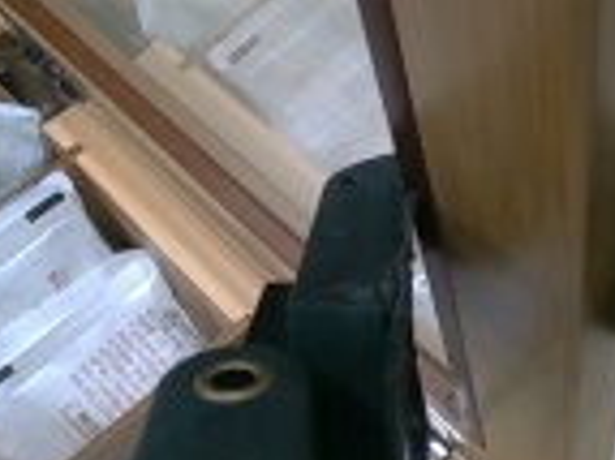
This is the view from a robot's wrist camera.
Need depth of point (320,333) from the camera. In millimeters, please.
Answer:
75 millimeters
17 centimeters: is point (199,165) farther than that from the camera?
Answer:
yes
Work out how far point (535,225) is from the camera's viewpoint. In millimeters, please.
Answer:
81 millimeters
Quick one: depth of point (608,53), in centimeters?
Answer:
6.2 centimeters
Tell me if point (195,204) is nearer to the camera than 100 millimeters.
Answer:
no
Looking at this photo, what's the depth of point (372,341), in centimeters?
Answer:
7.4 centimeters
